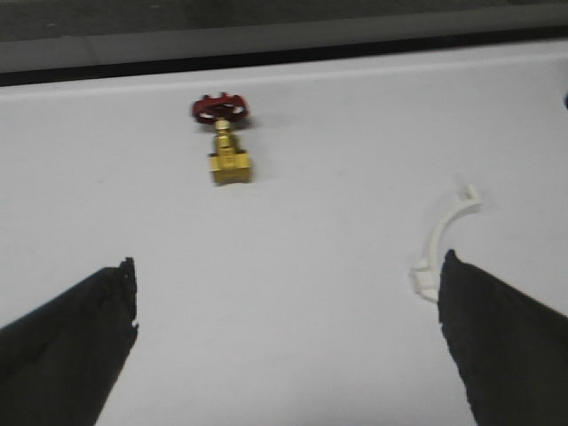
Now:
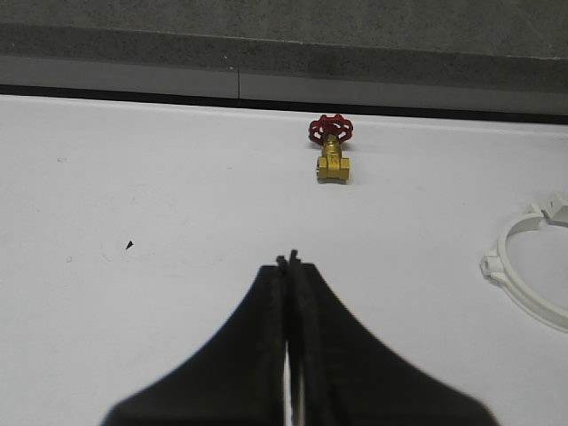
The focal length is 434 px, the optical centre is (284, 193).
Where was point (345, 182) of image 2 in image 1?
[248, 180]
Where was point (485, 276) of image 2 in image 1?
[416, 292]
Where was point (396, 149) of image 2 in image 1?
[309, 116]
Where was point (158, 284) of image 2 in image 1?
hidden
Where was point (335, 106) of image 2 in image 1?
[226, 59]
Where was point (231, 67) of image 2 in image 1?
[66, 36]
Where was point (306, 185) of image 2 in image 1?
[199, 189]
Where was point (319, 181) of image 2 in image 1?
[216, 183]
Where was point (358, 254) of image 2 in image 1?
[267, 287]
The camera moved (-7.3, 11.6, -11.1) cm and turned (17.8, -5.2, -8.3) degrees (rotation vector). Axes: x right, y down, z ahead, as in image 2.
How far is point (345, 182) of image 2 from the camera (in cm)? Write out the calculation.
In image 1: (248, 180)
Lens distortion: small
With the camera's turn undone = (248, 180) rotated by (-17.8, 5.2, 8.3) degrees = (279, 315)
Shift in y = 315 − 182 = 133 px
Pixels from centre = 315 − 193 = 122 px
Depth = (focal length × move down − pixels from centre × move ahead) ÷ shift = (434 × 11.6 − 122 × (-11.1)) ÷ 133 = (5034.4 − (-1354.2)) ÷ 133 = 6388.6 ÷ 133 = 48.0 cm
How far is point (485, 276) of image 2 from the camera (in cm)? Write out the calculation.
In image 1: (416, 292)
Lens distortion: small
With the camera's turn undone = (416, 292) rotated by (-17.8, 5.2, 8.3) degrees = (454, 482)
Shift in y = 482 − 276 = 206 px
Pixels from centre = 482 − 193 = 289 px
Depth = (focal length × move down − pixels from centre × move ahead) ÷ shift = (434 × 11.6 − 289 × (-11.1)) ÷ 206 = (5034.4 − (-3207.9)) ÷ 206 = 8242.3 ÷ 206 = 40.0 cm
